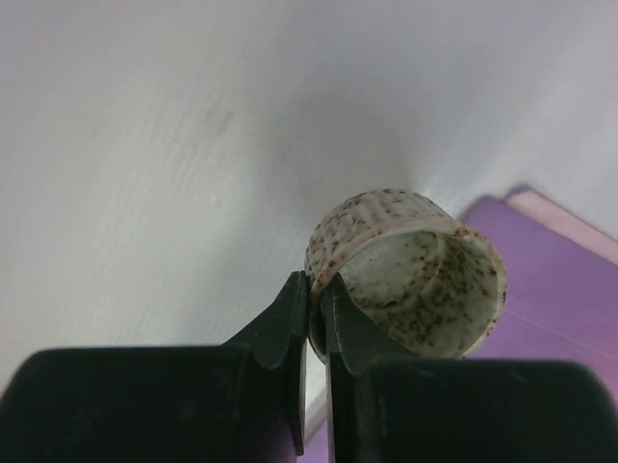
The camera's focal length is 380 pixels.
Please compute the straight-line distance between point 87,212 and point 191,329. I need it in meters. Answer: About 0.087 m, straight-line.
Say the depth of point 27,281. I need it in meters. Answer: The depth is 0.214 m.
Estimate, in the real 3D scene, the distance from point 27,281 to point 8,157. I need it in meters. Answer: Estimated: 0.072 m.
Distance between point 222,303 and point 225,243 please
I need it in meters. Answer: Somewhere around 0.038 m.
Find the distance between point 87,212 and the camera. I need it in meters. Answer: Roughly 0.196 m.
